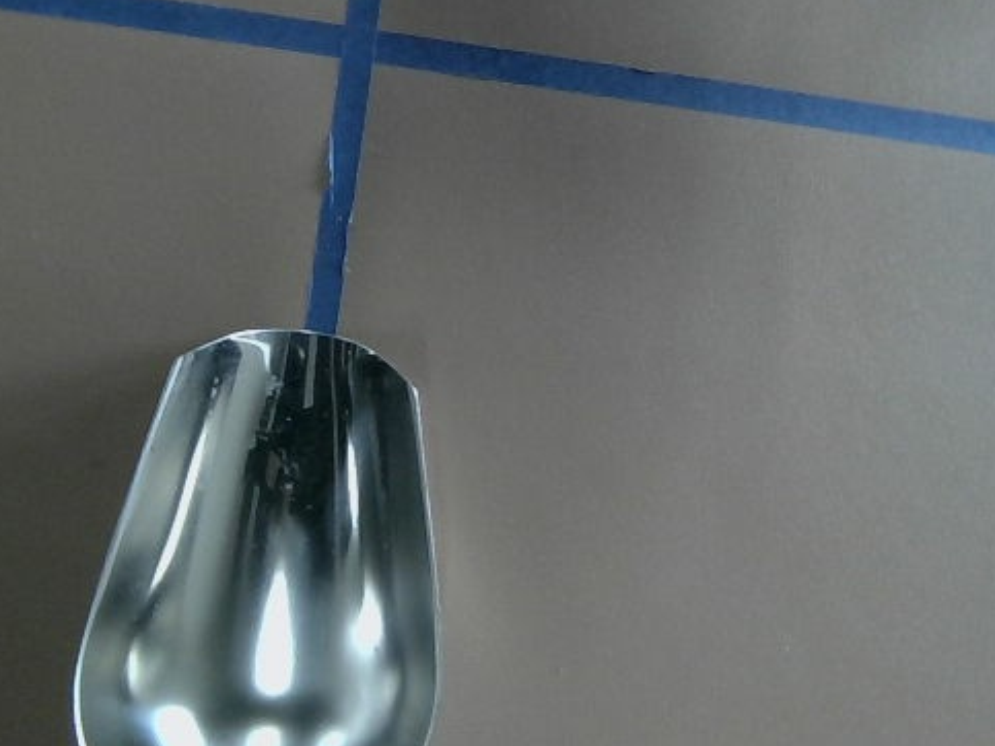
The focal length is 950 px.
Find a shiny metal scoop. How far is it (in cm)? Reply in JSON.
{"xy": [256, 670], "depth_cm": 27.0}
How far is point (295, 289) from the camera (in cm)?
29.5
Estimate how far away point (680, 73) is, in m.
0.30
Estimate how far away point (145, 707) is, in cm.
26.5
